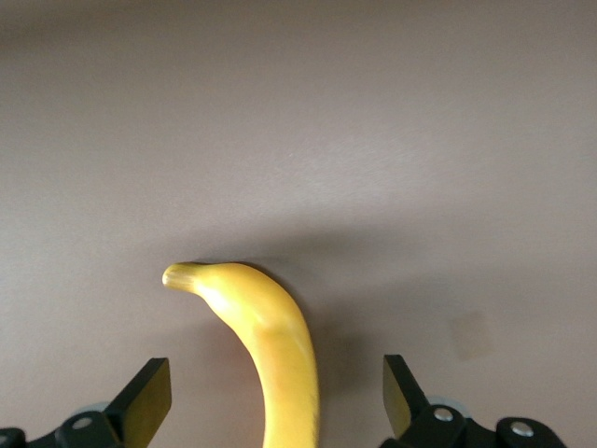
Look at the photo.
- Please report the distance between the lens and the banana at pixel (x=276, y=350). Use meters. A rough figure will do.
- Close to 0.21 m.
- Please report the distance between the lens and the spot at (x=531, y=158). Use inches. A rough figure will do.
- Maybe 9 in.
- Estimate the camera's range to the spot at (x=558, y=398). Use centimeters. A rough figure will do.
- It's roughly 24 cm from the lens.
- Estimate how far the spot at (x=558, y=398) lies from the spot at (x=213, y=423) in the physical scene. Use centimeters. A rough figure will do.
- Roughly 23 cm in a straight line.
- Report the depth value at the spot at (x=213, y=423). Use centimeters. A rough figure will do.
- Somewhere near 25 cm.
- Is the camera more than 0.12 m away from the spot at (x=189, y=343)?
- Yes
